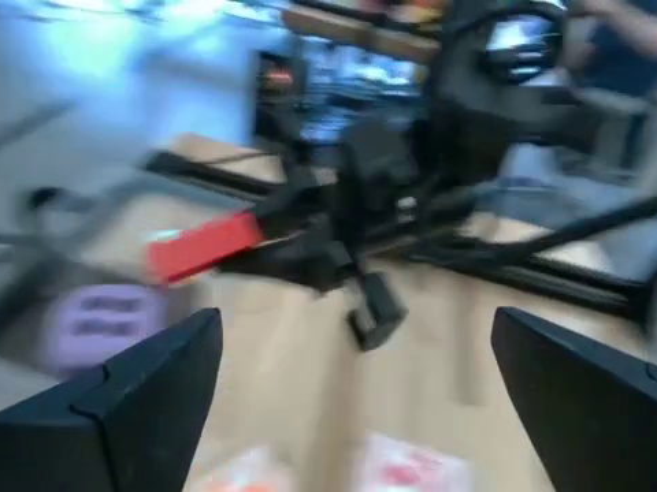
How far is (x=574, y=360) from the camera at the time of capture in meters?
0.078

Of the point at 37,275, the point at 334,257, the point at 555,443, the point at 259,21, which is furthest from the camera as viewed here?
the point at 259,21

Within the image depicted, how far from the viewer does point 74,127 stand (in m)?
2.324

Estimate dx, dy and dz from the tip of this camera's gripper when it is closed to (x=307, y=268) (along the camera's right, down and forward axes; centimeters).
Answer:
(-2.3, -0.5, 18.0)

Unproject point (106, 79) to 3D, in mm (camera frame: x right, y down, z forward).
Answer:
(-1423, -1063, 2812)

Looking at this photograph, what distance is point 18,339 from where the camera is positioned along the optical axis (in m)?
0.417

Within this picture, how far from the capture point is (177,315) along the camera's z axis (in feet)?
1.310

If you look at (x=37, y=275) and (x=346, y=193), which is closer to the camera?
(x=346, y=193)

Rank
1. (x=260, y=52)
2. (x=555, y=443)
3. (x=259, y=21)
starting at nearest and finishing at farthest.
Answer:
(x=555, y=443) < (x=260, y=52) < (x=259, y=21)

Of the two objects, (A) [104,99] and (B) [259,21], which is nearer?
(A) [104,99]

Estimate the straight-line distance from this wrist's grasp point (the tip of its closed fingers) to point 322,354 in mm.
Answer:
382

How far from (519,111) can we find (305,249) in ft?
0.514

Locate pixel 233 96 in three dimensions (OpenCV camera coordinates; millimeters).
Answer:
(-635, -999, 2956)

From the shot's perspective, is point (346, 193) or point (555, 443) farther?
point (346, 193)

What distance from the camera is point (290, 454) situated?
388 millimetres

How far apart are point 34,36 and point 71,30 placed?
0.944 feet

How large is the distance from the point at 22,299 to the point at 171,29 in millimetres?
3925

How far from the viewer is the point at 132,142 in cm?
231.2

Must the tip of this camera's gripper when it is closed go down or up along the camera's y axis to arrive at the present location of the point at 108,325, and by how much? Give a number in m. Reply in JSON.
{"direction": "down", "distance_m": 0.045}

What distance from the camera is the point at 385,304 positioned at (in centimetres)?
26.7

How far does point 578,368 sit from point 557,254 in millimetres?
687

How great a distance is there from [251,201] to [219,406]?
12.49 inches

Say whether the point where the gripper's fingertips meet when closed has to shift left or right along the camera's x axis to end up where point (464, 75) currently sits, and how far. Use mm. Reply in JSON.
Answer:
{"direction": "right", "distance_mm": 78}

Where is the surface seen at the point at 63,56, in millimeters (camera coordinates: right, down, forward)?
(-1785, -1277, 2955)

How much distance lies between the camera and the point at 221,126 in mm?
2615

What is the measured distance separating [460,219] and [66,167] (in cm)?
219.4

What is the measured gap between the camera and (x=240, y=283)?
1.754 ft
